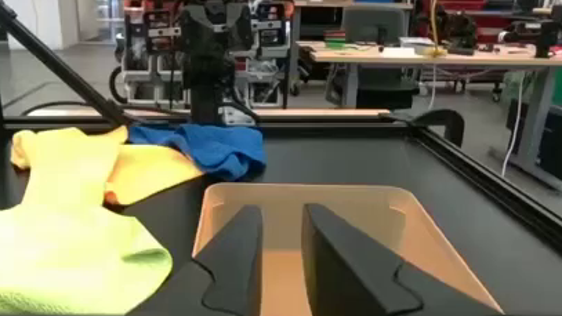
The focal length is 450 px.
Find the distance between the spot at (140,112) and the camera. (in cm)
about 76.8 centimetres
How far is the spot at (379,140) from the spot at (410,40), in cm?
about 206.5 centimetres
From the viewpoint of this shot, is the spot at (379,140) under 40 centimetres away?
no
